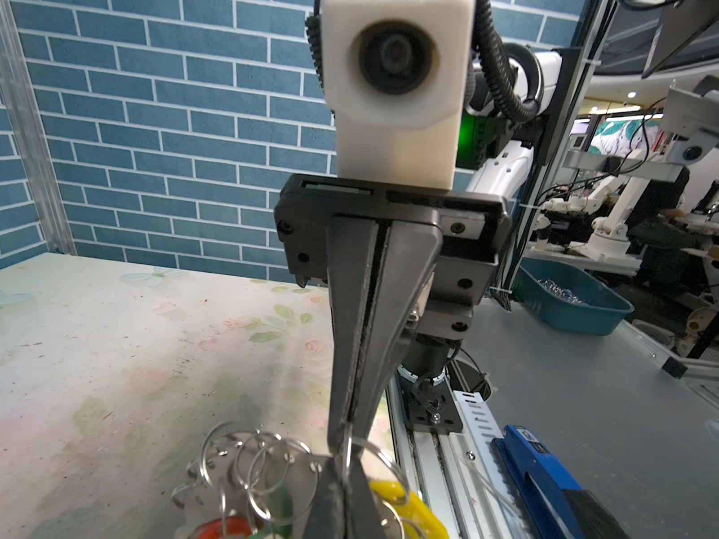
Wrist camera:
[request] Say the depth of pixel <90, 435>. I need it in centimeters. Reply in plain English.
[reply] The picture puts pixel <90, 435> at a depth of 27.7 cm.
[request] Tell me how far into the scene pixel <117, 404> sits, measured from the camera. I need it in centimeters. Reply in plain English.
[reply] From the look of it, pixel <117, 404> is 31.2 cm from the camera.
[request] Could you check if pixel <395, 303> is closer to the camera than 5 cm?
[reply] No
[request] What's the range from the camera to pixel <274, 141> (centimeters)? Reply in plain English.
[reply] In this image, the depth of pixel <274, 141> is roughly 61.4 cm.
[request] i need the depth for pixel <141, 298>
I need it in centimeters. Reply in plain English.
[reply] The distance between the camera and pixel <141, 298> comes out to 50.9 cm.
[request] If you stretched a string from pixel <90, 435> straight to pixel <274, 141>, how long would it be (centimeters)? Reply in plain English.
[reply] Between pixel <90, 435> and pixel <274, 141>, the distance is 52.6 cm.
